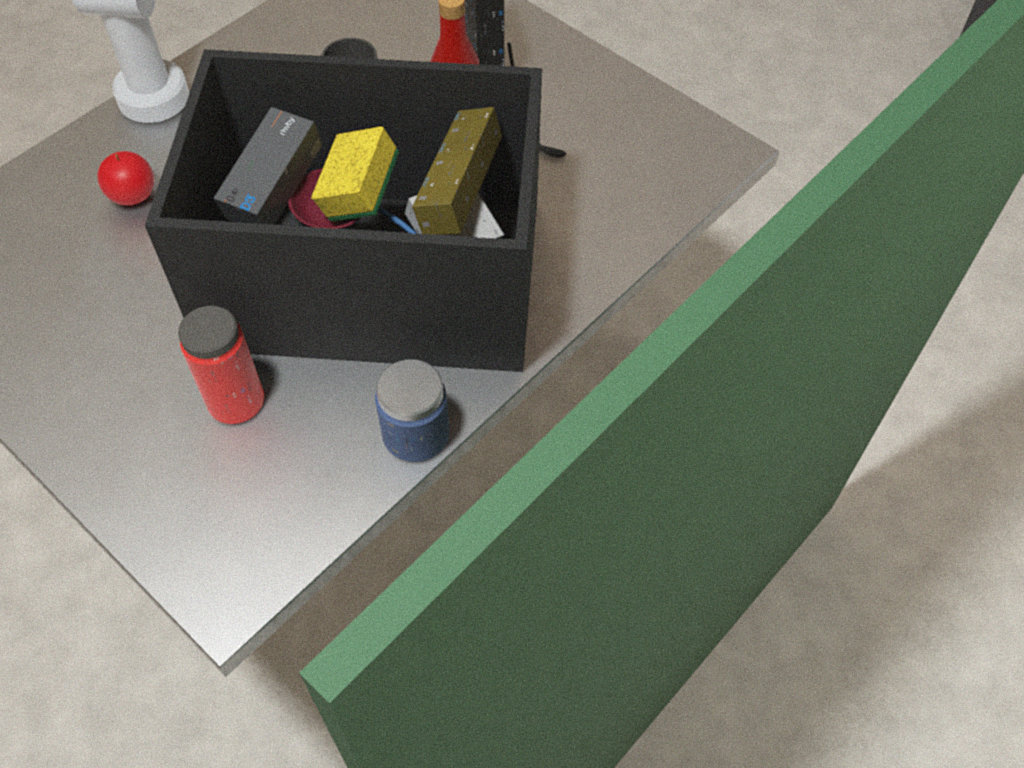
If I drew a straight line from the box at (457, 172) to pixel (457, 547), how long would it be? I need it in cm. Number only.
69.3
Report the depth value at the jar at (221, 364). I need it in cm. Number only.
111.1
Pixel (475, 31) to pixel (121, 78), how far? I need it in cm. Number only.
48.2
